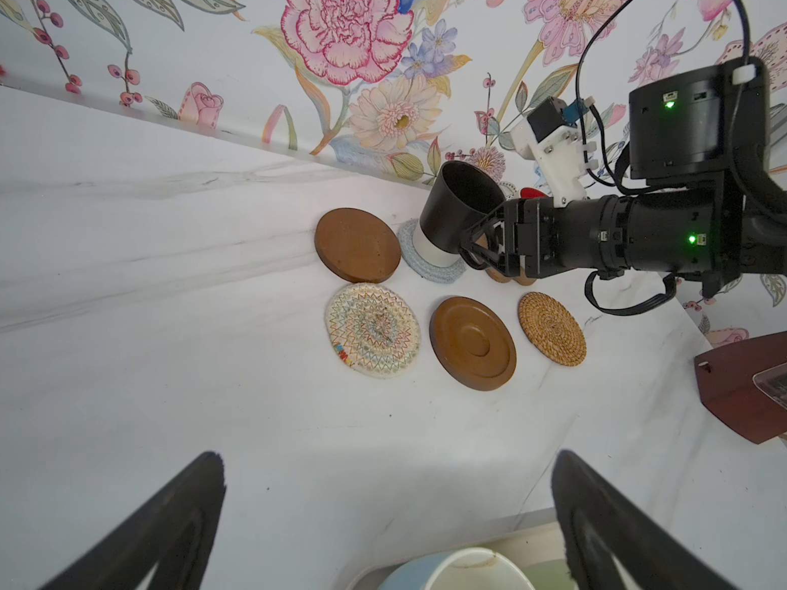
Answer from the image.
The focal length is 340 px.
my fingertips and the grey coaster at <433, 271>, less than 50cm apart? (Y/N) Y
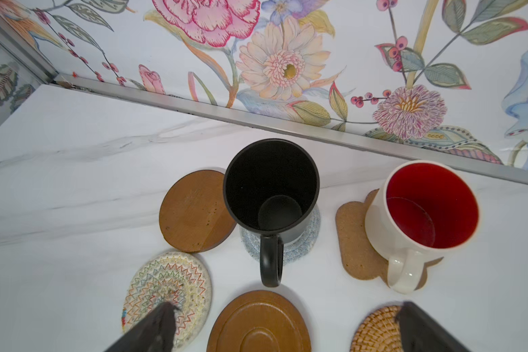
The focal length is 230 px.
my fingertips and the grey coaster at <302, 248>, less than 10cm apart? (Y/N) N
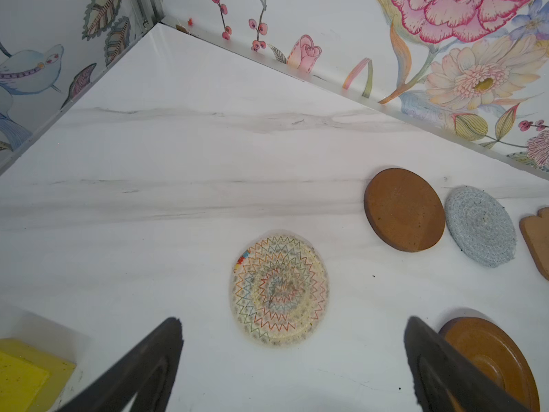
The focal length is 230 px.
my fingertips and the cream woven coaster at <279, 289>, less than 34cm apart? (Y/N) Y
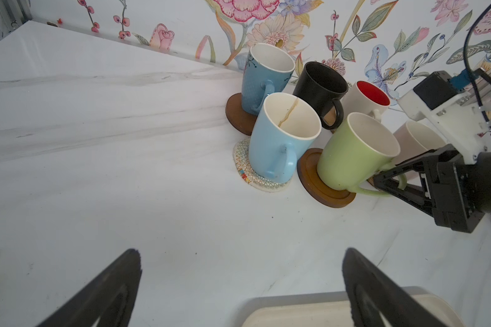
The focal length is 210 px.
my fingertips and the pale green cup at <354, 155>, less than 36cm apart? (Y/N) Y
